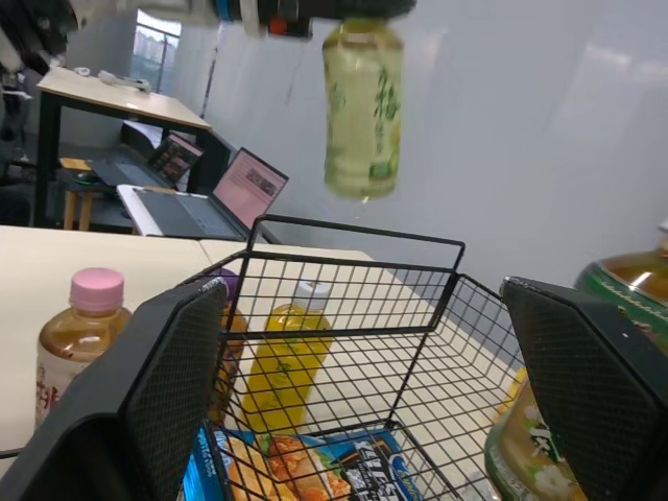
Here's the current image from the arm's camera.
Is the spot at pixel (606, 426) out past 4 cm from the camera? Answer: Yes
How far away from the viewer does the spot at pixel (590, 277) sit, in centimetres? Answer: Its depth is about 16.1 cm.
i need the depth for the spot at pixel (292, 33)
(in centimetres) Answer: Maybe 27.5 cm.
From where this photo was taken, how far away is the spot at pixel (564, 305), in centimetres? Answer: 7.8 cm.
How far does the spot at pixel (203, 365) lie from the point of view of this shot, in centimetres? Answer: About 8.4 cm from the camera.
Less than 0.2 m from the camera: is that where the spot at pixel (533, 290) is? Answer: Yes
